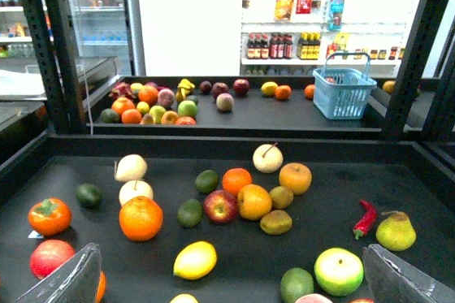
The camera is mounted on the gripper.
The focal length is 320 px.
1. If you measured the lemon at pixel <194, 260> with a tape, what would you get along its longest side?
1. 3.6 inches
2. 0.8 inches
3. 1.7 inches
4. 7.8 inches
1.
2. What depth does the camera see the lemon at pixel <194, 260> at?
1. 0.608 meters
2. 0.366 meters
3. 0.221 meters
1.
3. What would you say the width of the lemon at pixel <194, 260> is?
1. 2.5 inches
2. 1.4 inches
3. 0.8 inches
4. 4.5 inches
1.
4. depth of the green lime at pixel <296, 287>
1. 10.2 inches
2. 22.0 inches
2.
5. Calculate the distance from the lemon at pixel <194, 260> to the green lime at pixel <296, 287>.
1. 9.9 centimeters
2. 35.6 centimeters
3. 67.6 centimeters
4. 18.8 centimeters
4.
